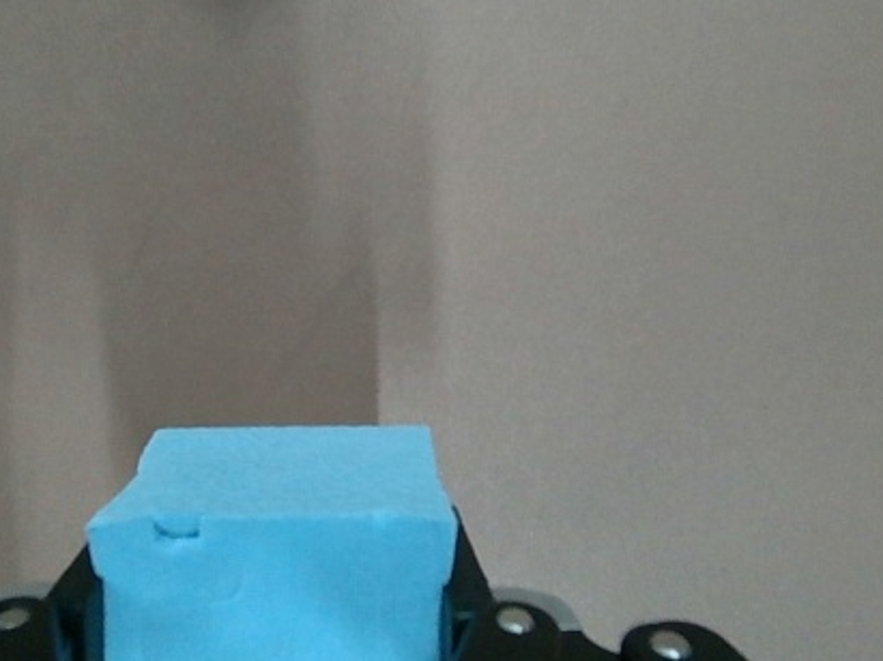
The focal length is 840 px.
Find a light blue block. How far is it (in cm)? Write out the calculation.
Location: (271, 563)
Edges: (106, 599), (441, 599)
Size in pixels = 441 − 106 = 335 px
Real size ≈ 5.2 cm
Depth = focal length × real size / size in pixels = 840 × 5.2 / 335 = 13.0 cm
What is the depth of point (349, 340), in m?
0.22
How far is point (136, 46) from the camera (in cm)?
21.6
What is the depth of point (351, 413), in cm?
22.3
